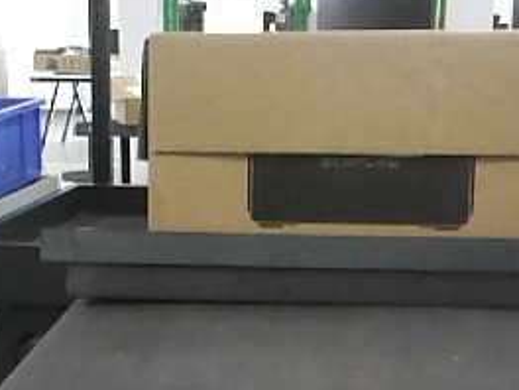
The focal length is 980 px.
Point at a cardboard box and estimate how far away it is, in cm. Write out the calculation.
Location: (293, 132)
Edge pixels: (366, 32), (366, 233)
Size in pixels = 233 − 32 = 201 px
Actual size ≈ 21.3 cm
Depth = focal length × actual size / size in pixels = 980 × 21.3 / 201 = 103.9 cm
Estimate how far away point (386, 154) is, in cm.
105.3
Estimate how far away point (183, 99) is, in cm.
106.3
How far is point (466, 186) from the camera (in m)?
1.050
